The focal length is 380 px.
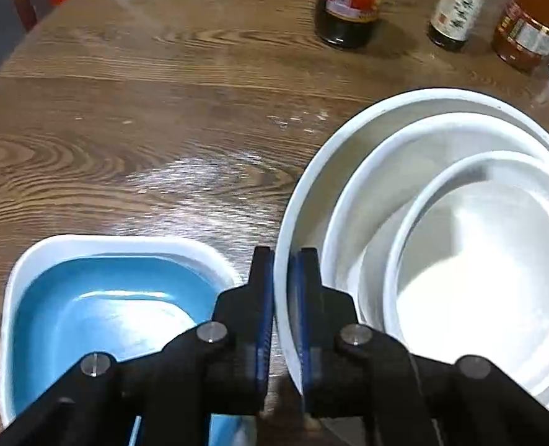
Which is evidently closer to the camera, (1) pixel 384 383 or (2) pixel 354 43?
(1) pixel 384 383

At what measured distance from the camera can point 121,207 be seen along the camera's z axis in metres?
0.248

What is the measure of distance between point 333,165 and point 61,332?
7.24 inches

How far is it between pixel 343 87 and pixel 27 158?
0.904ft

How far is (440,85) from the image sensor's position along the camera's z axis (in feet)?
1.060

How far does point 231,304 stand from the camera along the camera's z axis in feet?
0.311

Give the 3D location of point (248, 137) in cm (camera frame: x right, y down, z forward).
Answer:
(-2.0, -6.4, 28.0)

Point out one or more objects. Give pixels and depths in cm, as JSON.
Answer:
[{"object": "blue plate", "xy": [95, 315], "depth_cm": 20.3}, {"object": "square white dish", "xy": [45, 254], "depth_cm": 20.0}]

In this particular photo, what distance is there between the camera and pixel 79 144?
0.266 metres

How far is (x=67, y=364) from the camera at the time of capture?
18.9cm

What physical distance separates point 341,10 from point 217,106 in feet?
0.456

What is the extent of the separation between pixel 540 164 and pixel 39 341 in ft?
0.867

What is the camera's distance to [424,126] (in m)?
0.119

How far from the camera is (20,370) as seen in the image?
0.567 ft

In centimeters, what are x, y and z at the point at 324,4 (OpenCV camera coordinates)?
(4.4, -19.4, 29.8)

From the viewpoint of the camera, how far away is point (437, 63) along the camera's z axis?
337 millimetres

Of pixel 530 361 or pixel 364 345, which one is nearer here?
pixel 364 345

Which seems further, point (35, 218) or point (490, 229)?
point (35, 218)
